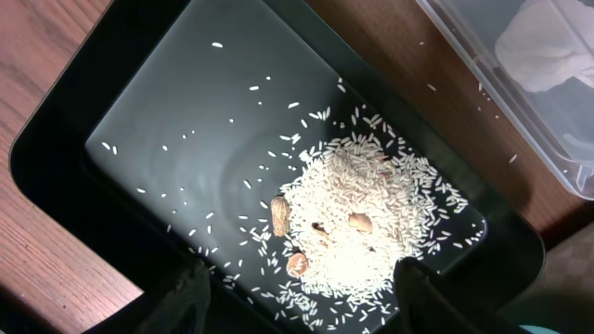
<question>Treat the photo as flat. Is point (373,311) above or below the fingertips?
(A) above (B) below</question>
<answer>B</answer>
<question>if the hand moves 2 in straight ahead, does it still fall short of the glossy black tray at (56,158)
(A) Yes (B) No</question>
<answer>A</answer>
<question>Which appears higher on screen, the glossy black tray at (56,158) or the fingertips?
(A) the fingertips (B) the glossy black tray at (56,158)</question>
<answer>B</answer>
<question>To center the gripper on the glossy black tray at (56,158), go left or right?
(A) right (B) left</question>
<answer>B</answer>
